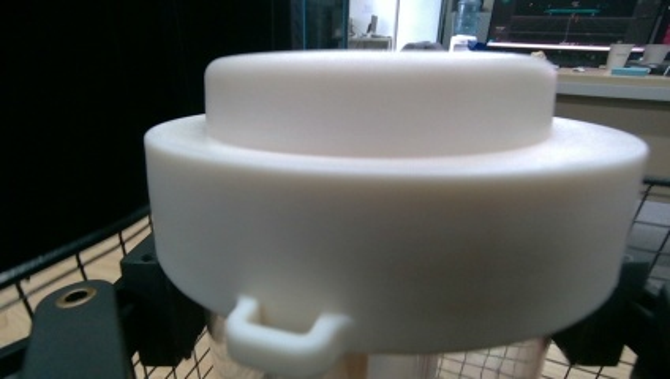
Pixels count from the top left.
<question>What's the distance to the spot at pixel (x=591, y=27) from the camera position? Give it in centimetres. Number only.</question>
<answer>142</answer>
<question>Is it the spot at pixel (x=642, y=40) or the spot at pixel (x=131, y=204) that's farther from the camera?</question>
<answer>spot at pixel (x=642, y=40)</answer>
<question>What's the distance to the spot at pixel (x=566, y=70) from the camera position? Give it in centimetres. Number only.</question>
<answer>127</answer>
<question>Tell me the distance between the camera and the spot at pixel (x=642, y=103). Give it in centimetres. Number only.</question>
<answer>114</answer>
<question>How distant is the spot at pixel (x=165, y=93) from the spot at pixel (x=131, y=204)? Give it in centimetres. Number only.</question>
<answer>41</answer>
